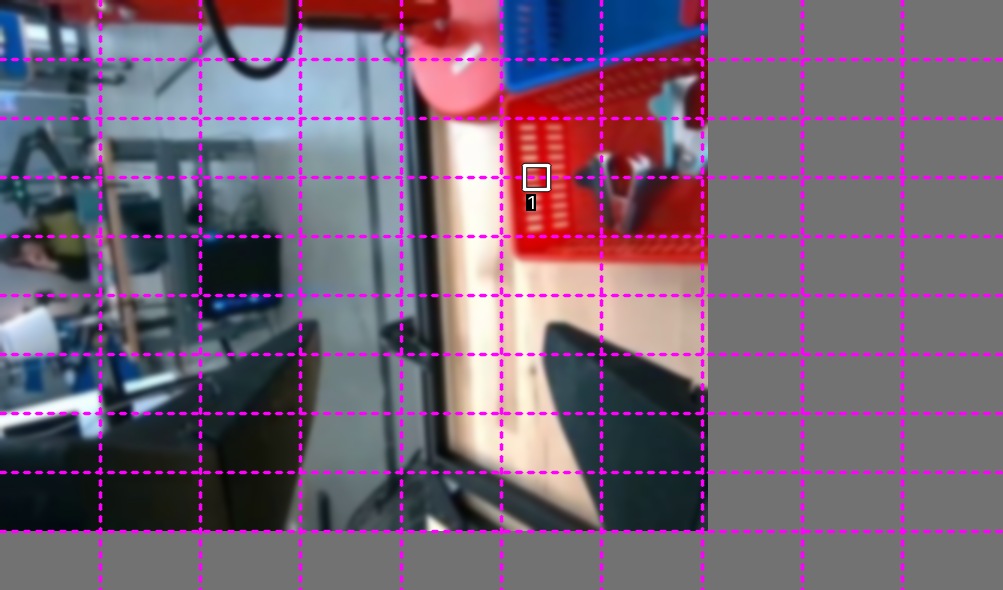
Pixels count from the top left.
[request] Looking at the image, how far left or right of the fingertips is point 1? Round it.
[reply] 4 inches to the right
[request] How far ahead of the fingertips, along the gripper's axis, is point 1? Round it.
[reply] 10 inches
